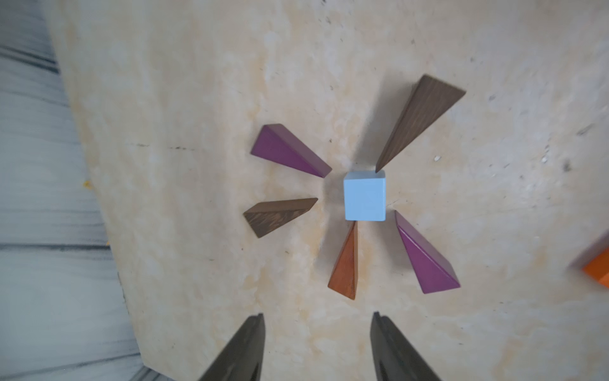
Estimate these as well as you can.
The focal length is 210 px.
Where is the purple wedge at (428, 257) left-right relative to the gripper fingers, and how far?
right 84 mm
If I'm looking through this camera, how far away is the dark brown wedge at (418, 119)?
127 mm
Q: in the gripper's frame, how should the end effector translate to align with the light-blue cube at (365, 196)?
right 38 mm / up 24 mm
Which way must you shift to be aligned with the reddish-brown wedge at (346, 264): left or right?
right
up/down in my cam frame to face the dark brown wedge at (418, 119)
up
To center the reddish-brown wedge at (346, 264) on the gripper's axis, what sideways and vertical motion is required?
right 29 mm / down 35 mm
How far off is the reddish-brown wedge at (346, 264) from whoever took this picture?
177 mm
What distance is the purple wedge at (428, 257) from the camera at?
154 mm
